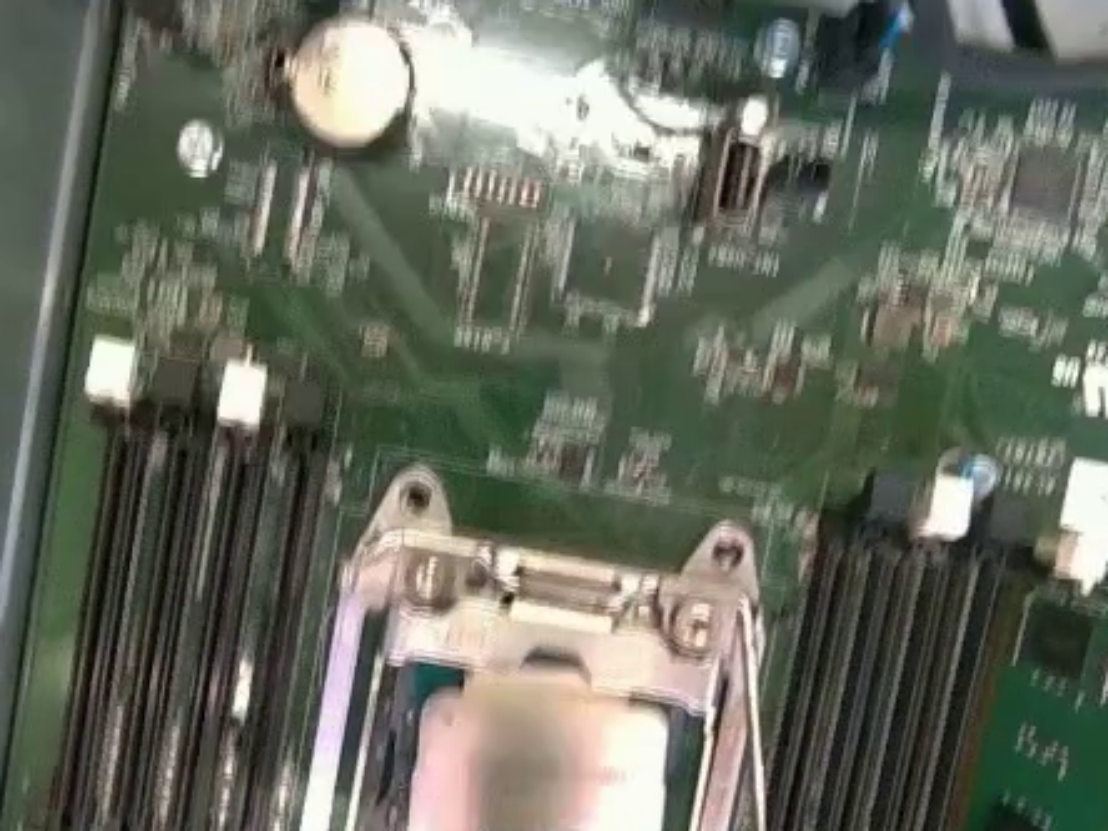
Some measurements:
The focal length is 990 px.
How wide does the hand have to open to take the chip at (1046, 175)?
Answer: 0.011 metres
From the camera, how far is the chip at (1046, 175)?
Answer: 0.174 metres
